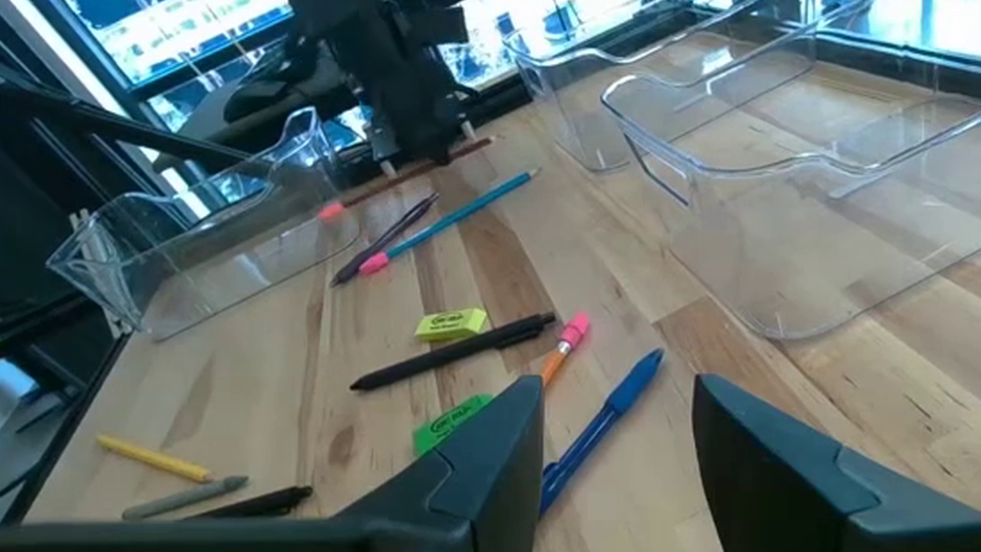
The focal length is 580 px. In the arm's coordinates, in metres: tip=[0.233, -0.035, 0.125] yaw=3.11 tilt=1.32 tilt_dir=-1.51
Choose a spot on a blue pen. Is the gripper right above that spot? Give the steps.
Blue pen: pixel (561, 468)
Spot straight below the gripper: below the image
Gap right in the image: about -0.063 m
Gap up in the image: about 0.096 m
Image right, in the arm's axes = (cos(yaw), sin(yaw)) = (cos(3.11), sin(3.11)) = (-1.000, 0.032)
Image up, in the arm's axes = (-sin(yaw), cos(yaw)) = (-0.032, -1.000)
Move = gap right * image right + gap up * image up = -0.063 * (-1.000, 0.032) + 0.096 * (-0.032, -1.000) = (0.060, -0.098) m
Goal = tip + move = (0.233, -0.035) + (0.060, -0.098) = (0.293, -0.133) m
Length of the move = sqrt(0.060^2 + (-0.098)^2) = 0.115 m
Lined up (within 0.02 m)? 0.115 >= 0.02, so no
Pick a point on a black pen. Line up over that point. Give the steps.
Black pen: pixel (520, 331)
Spot straight below the gripper: below the image
Gap right in the image: about -0.092 m
Gap up in the image: about 0.206 m
Image right, in the arm's axes = (cos(yaw), sin(yaw)) = (cos(3.11), sin(3.11)) = (-1.000, 0.032)
Image up, in the arm's axes = (-sin(yaw), cos(yaw)) = (-0.032, -1.000)
Move = gap right * image right + gap up * image up = -0.092 * (-1.000, 0.032) + 0.206 * (-0.032, -1.000) = (0.085, -0.209) m
Goal = tip + move = (0.233, -0.035) + (0.085, -0.209) = (0.318, -0.244) m
Length of the move = sqrt(0.085^2 + (-0.209)^2) = 0.226 m
Lined up to begin with (within 0.02 m)? 0.226 >= 0.02, so no
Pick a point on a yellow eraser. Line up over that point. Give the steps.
Yellow eraser: pixel (442, 326)
Spot straight below the gripper: below the image
Gap right in the image: about -0.151 m
Gap up in the image: about 0.233 m
Image right, in the arm's axes = (cos(yaw), sin(yaw)) = (cos(3.11), sin(3.11)) = (-1.000, 0.032)
Image up, in the arm's axes = (-sin(yaw), cos(yaw)) = (-0.032, -1.000)
Move = gap right * image right + gap up * image up = -0.151 * (-1.000, 0.032) + 0.233 * (-0.032, -1.000) = (0.144, -0.238) m
Goal = tip + move = (0.233, -0.035) + (0.144, -0.238) = (0.377, -0.273) m
Length of the move = sqrt(0.144^2 + (-0.238)^2) = 0.278 m
Lined up to begin with (within 0.02 m)? 0.278 >= 0.02, so no
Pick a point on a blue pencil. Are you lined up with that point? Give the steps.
Blue pencil: pixel (377, 261)
Spot straight below the gripper: below the image
Gap right in the image: about -0.237 m
Gap up in the image: about 0.355 m
Image right, in the arm's axes = (cos(yaw), sin(yaw)) = (cos(3.11), sin(3.11)) = (-1.000, 0.032)
Image up, in the arm's axes = (-sin(yaw), cos(yaw)) = (-0.032, -1.000)
Move = gap right * image right + gap up * image up = -0.237 * (-1.000, 0.032) + 0.355 * (-0.032, -1.000) = (0.226, -0.363) m
Goal = tip + move = (0.233, -0.035) + (0.226, -0.363) = (0.459, -0.398) m
Length of the move = sqrt(0.226^2 + (-0.363)^2) = 0.428 m
Lined up (within 0.02 m)? 0.428 >= 0.02, so no
